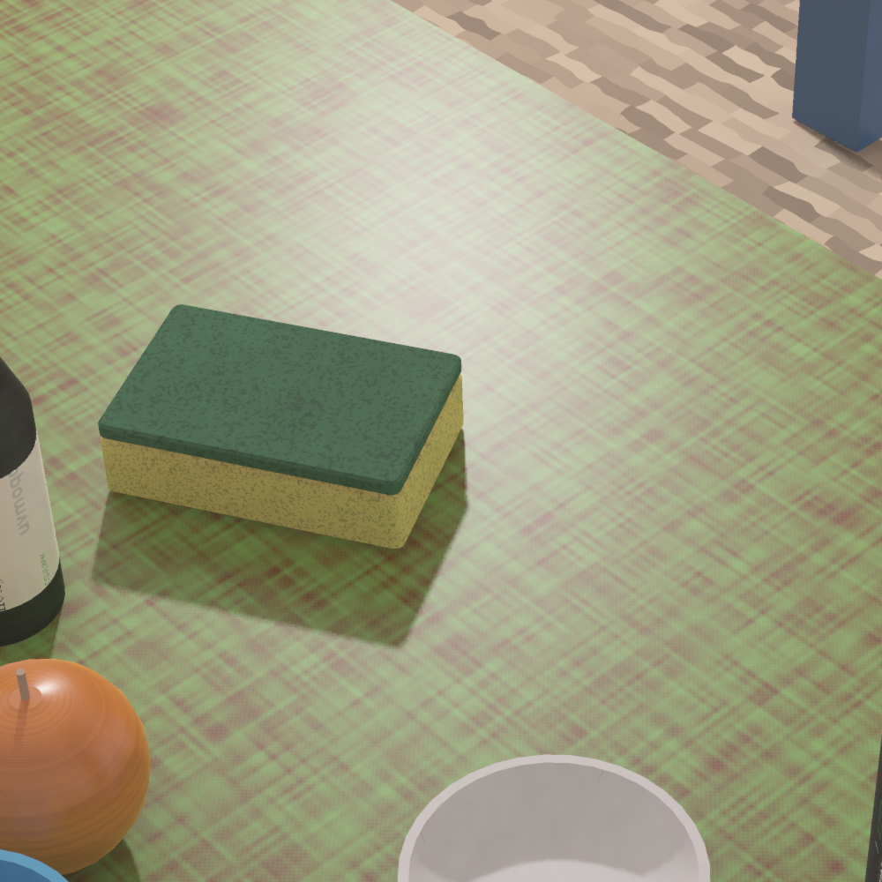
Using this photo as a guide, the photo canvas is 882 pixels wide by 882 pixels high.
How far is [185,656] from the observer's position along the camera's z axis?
79.4cm

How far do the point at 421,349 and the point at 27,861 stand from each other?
27.5cm

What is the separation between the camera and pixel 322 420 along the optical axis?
2.721 feet

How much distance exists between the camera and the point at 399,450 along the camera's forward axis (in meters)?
0.817

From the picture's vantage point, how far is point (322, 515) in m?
0.824

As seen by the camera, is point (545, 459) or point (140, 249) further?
point (140, 249)

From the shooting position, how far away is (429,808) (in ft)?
2.359

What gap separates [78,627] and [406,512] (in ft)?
0.359

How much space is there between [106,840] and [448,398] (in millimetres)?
208

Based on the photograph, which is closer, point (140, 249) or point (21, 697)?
point (21, 697)

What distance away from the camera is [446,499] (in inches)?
33.21

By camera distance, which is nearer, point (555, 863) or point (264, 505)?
point (555, 863)

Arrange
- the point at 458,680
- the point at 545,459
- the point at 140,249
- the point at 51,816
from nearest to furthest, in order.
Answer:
the point at 51,816
the point at 458,680
the point at 545,459
the point at 140,249

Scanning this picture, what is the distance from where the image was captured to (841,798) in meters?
0.742

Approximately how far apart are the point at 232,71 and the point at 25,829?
1.412ft

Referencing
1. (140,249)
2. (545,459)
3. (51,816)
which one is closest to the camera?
(51,816)

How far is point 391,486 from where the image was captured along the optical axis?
806 mm

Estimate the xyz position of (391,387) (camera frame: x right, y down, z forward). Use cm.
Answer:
(-1.6, -1.7, 84.1)

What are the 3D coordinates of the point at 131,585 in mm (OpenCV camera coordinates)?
(-98, 46, 818)

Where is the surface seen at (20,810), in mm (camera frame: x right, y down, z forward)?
(-113, 100, 693)

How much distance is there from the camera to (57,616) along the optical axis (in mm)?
809

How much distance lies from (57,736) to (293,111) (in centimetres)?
38.7

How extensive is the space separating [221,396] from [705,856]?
0.776 feet
